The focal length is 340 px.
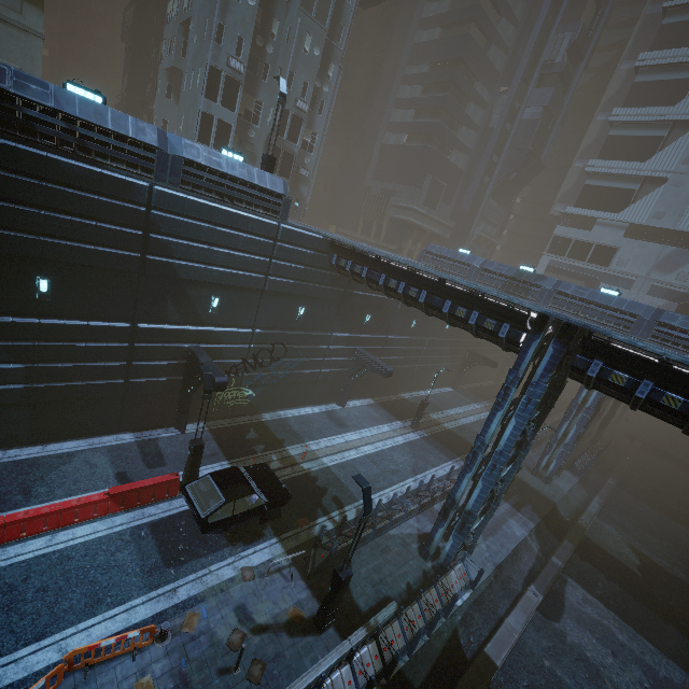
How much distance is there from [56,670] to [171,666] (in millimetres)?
2776

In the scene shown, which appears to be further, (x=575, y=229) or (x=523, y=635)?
(x=575, y=229)

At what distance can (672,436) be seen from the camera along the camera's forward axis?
49.9m

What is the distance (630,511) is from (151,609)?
3430cm

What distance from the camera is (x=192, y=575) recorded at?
12.1 metres

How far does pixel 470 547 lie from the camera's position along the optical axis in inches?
658

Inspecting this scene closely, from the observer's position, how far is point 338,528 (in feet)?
50.3

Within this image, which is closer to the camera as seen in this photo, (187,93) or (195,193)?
(195,193)

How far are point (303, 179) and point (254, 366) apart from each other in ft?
73.8

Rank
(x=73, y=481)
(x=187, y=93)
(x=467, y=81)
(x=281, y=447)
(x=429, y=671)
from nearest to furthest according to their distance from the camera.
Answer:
(x=429, y=671), (x=73, y=481), (x=281, y=447), (x=187, y=93), (x=467, y=81)

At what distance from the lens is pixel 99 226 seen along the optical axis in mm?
13188

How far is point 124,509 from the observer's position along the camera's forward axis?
1350 cm

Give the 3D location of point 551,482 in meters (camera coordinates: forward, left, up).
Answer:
(26.14, -15.73, -10.50)

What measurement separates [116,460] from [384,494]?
1340 cm

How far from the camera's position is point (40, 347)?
13602mm

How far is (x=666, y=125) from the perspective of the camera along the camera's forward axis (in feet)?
132

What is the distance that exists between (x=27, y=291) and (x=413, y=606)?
18484 mm

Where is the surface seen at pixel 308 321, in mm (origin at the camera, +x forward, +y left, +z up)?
(22172, 2321, 1490)

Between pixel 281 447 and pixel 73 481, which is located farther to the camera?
pixel 281 447

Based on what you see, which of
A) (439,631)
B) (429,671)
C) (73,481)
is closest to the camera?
(429,671)

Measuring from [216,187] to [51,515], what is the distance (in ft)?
46.6

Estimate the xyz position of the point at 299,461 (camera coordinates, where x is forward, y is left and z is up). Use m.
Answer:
(19.47, 2.52, -6.60)

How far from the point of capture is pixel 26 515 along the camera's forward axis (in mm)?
11438
